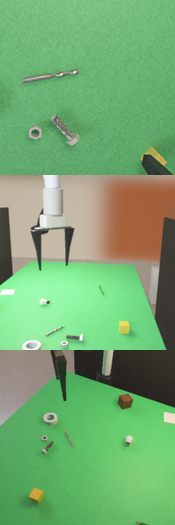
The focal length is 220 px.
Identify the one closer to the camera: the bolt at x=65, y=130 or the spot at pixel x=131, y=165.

The bolt at x=65, y=130

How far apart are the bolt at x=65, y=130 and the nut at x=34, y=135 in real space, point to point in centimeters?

5 centimeters

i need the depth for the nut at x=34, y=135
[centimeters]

32 centimeters

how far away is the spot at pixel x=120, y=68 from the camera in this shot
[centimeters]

33 centimeters

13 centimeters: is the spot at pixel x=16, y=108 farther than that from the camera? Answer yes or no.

Yes

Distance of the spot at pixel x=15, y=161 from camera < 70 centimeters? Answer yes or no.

Yes

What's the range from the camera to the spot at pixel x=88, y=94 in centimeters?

33 centimeters

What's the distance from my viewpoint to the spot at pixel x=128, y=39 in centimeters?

33 centimeters

